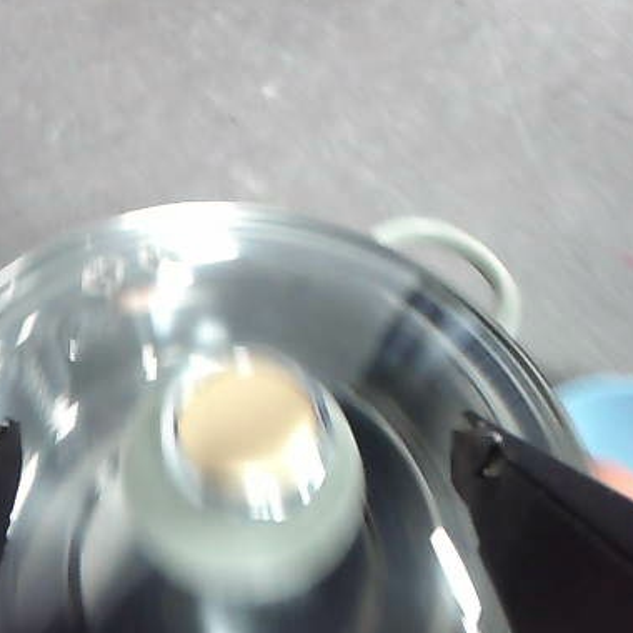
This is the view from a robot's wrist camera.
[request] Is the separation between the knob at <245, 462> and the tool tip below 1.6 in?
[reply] No.
